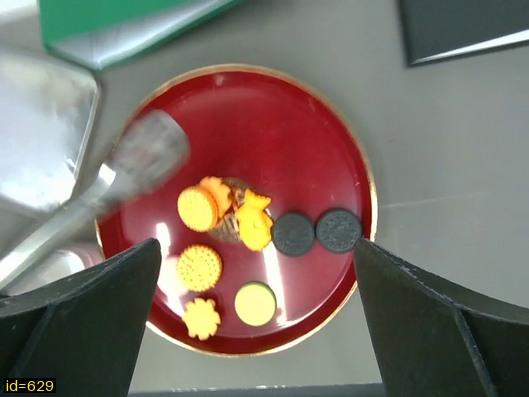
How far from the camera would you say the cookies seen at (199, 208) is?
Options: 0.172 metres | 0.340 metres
0.340 metres
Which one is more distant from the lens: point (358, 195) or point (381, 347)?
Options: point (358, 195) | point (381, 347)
point (358, 195)
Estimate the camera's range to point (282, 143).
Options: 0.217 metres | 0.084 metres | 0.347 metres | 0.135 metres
0.347 metres
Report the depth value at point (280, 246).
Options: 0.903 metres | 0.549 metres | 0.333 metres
0.333 metres
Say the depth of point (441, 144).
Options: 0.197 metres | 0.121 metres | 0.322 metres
0.322 metres
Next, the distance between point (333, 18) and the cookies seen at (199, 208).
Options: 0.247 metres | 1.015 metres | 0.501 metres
0.247 metres
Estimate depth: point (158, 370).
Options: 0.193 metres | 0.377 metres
0.377 metres
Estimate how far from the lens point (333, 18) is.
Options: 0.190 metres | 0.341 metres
0.341 metres
